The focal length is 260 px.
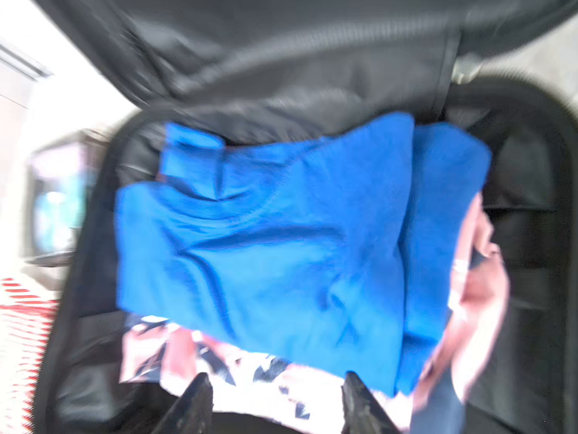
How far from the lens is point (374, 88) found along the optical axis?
19.6cm

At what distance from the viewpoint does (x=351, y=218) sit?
0.613ft

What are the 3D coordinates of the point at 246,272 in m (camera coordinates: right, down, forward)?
(-0.039, 0.047, 0.225)

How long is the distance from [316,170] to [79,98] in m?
0.55

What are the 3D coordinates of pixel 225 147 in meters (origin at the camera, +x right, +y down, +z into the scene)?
(-0.068, -0.067, 0.275)

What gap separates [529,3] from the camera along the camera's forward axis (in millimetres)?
160

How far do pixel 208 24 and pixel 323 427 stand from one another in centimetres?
32.5

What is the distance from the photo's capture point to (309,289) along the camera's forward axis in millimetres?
187

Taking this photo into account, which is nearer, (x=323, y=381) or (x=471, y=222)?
(x=471, y=222)

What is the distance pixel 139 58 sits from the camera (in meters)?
0.26

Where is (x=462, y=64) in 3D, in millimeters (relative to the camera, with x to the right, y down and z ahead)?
(107, -88, 179)

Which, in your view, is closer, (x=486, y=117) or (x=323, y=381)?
(x=486, y=117)

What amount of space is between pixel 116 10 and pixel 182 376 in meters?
0.32

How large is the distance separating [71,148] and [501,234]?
54.1cm

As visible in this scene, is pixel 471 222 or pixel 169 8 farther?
pixel 169 8

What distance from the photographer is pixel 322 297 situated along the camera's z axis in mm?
179

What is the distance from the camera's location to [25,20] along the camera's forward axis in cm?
44.4

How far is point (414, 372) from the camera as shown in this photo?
0.486ft

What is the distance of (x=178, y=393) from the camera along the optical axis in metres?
0.24

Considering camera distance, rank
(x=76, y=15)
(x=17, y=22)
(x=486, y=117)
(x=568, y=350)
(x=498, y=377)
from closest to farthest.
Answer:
(x=568, y=350)
(x=498, y=377)
(x=486, y=117)
(x=76, y=15)
(x=17, y=22)

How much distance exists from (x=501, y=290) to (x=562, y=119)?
0.10 m

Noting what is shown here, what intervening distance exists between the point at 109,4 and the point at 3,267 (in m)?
0.55

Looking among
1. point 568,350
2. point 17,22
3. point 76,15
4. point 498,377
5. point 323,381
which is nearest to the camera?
point 568,350
